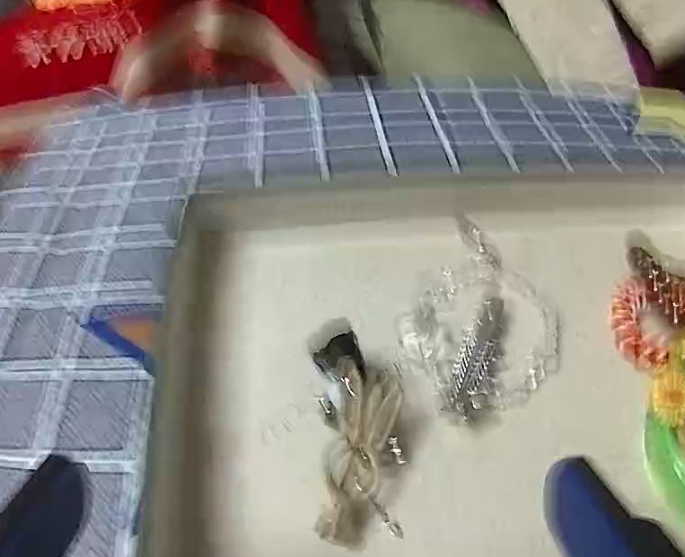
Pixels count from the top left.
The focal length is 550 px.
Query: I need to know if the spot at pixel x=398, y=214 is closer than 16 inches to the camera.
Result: Yes
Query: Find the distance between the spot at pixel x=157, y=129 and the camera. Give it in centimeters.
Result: 36.6 centimeters
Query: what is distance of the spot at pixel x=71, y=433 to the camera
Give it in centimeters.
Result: 19.0 centimeters
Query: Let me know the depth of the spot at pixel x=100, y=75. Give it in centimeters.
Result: 82.8 centimeters
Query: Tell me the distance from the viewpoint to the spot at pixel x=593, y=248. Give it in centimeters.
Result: 26.8 centimeters
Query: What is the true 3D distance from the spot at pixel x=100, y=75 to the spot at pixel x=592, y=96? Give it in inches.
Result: 30.1 inches
